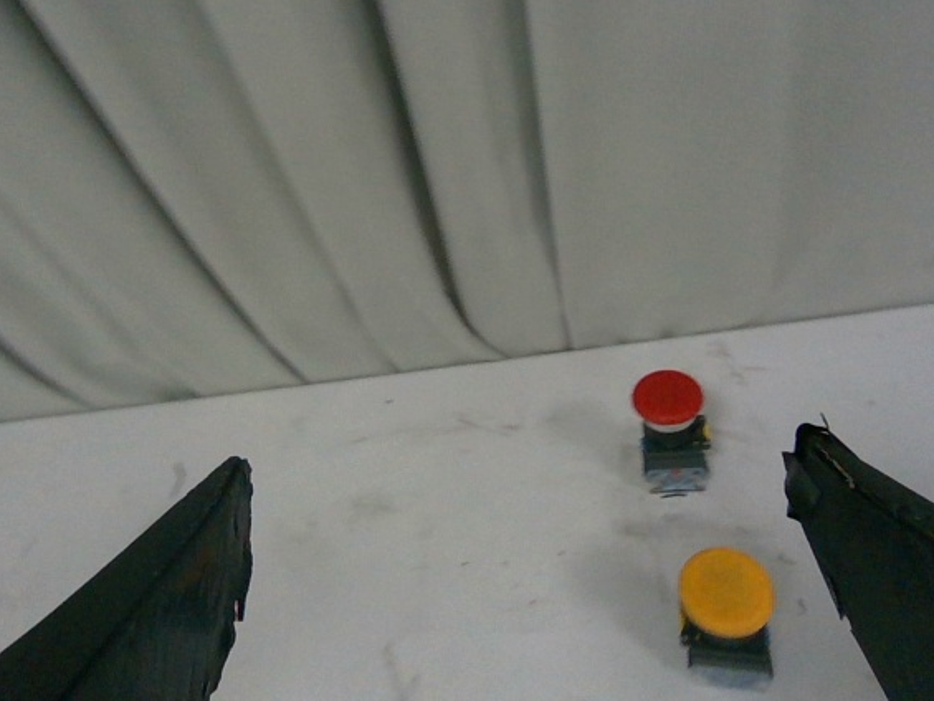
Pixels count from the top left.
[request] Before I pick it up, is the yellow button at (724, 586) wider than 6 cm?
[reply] nope
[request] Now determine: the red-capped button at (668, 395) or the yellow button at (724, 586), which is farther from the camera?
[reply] red-capped button
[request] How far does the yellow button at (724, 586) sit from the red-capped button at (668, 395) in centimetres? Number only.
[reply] 11
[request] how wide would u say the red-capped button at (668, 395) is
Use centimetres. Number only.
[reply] 4
